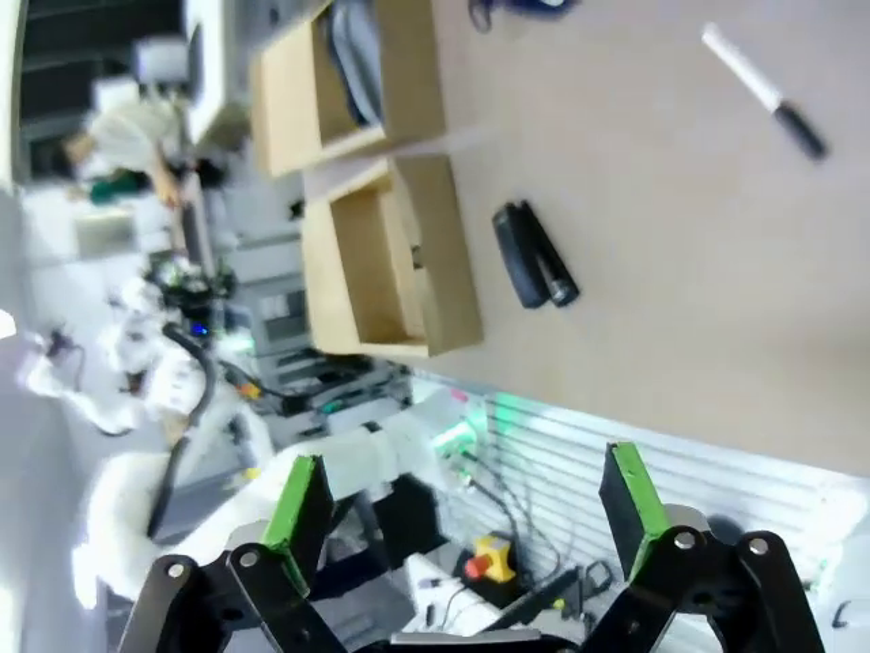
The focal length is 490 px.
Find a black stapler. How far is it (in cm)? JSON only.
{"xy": [538, 272], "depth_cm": 47.8}
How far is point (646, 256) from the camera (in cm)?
41.1
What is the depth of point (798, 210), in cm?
28.5
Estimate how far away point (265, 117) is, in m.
0.768
